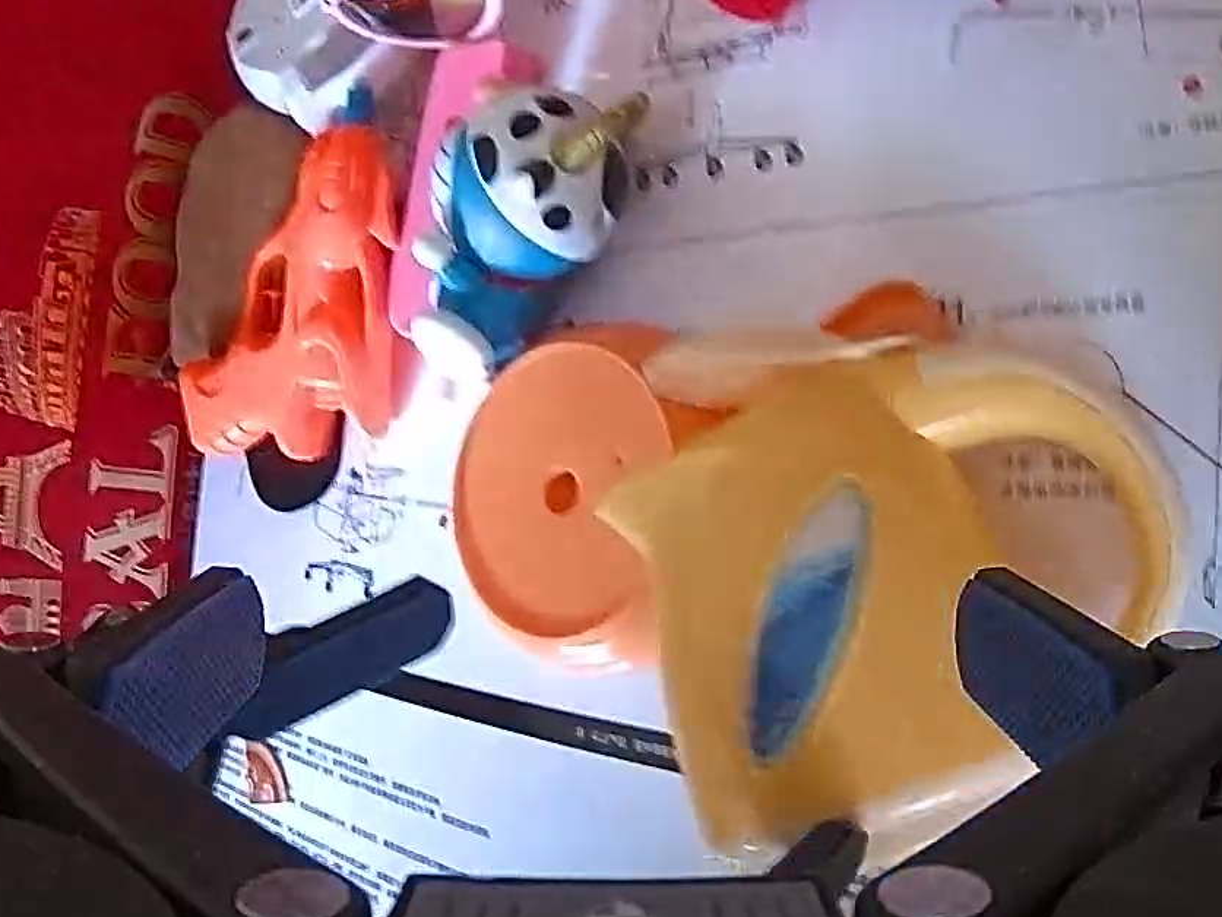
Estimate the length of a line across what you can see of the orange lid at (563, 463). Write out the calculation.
Actual size ~ 7.9 cm
Edge pixels: (548, 657), (573, 339)
Apparent size = sqrt((573 - 548)**2 + (657 - 339)**2) = 319 px
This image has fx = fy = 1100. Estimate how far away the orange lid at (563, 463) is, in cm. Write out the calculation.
Depth = focal length * actual size / apparent size = 1100 * 7.9 / 319 = 27.2 cm
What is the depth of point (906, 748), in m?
0.174
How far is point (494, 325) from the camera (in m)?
0.287
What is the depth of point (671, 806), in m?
0.251
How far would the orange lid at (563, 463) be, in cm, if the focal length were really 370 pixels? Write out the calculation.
Depth = focal length * actual size / apparent size = 370 * 7.9 / 319 = 9.2 cm
